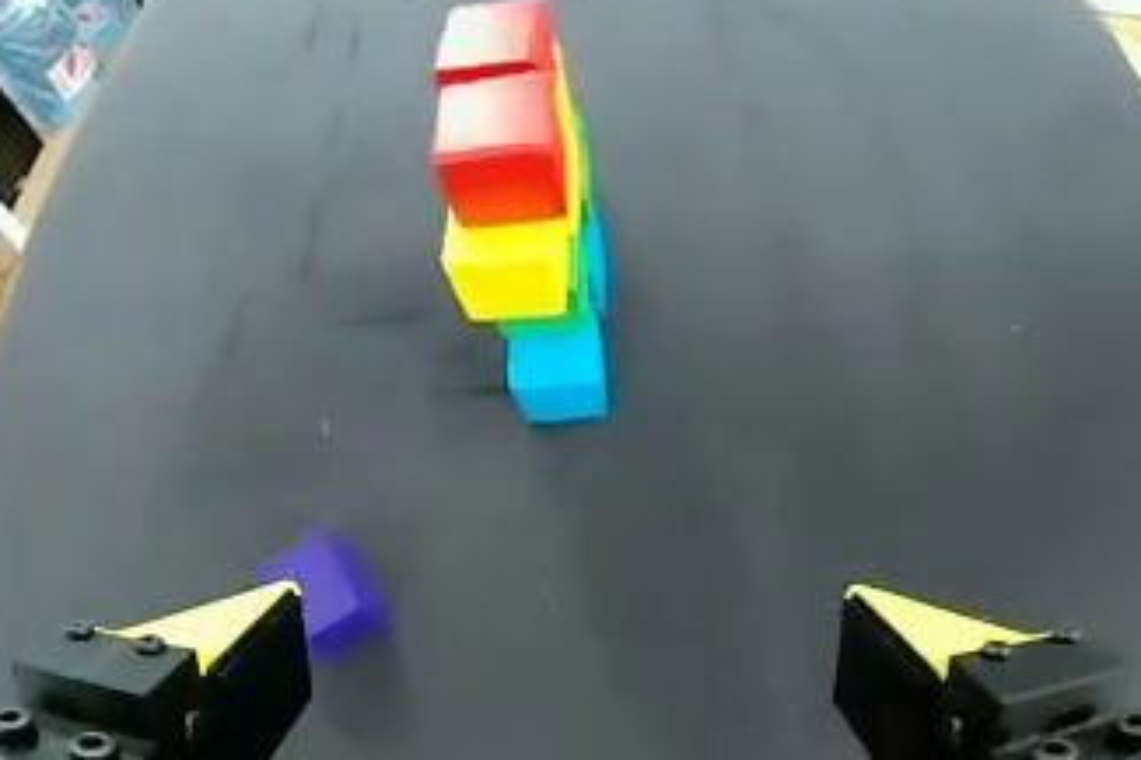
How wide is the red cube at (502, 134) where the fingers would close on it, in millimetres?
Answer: Probably around 34 millimetres.
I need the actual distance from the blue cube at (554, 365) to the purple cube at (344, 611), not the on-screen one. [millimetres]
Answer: 107 millimetres
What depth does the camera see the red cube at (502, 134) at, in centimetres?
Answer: Estimated at 18.4 centimetres.
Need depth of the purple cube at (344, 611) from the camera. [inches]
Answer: Somewhere near 8.5 inches.
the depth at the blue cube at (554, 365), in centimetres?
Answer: That's 24.7 centimetres.
